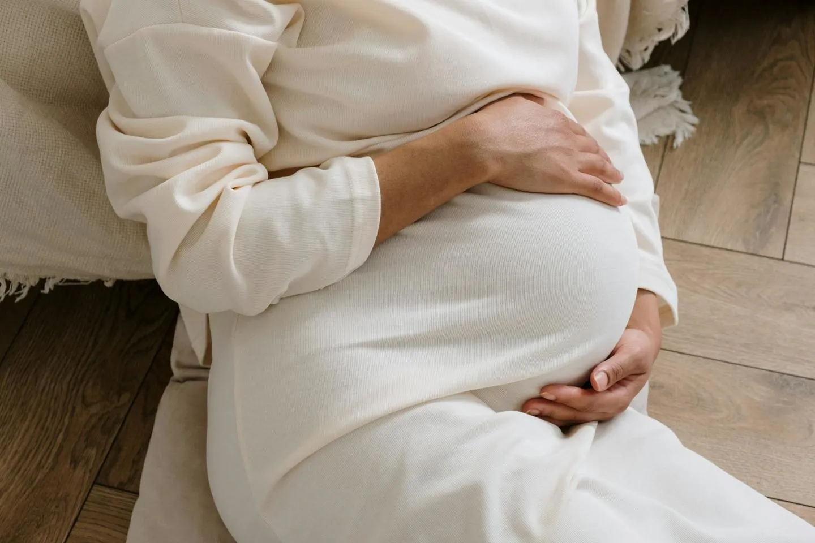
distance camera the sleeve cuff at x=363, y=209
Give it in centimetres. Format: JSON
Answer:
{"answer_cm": 121.3}
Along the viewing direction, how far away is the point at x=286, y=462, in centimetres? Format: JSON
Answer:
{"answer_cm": 120.3}
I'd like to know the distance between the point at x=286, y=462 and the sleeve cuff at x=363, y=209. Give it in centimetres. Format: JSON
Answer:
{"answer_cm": 26.4}
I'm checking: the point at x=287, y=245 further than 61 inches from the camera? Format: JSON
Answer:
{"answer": false}
